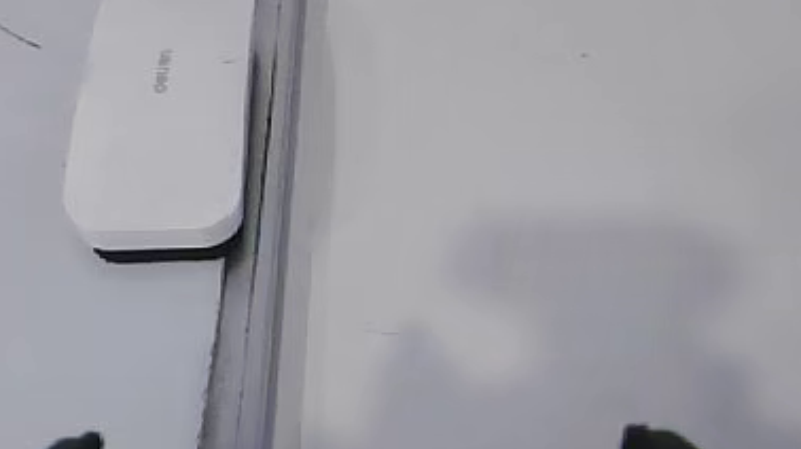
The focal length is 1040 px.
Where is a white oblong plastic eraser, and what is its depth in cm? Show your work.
Pixel: (155, 170)
Opposite edges: (74, 111), (246, 121)
Size in pixels = sqrt((246 - 74)^2 + (121 - 111)^2) = 172 px
Real size ≈ 6.1 cm
Distance = focal length * real size / size in pixels = 1040 * 6.1 / 172 = 36.9 cm
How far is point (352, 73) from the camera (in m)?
0.440
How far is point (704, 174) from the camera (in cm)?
40.5
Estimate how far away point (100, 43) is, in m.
0.394
